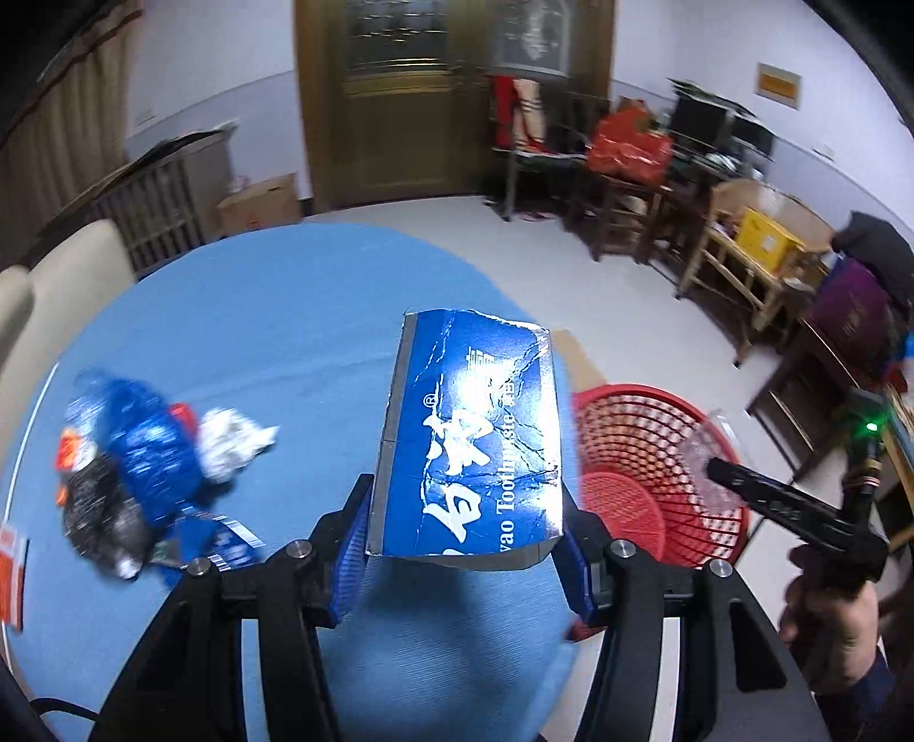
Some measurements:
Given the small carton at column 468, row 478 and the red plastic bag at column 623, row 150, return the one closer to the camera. small carton
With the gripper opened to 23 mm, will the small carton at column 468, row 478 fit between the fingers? Nope.
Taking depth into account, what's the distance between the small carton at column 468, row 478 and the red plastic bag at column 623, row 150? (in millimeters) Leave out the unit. 1852
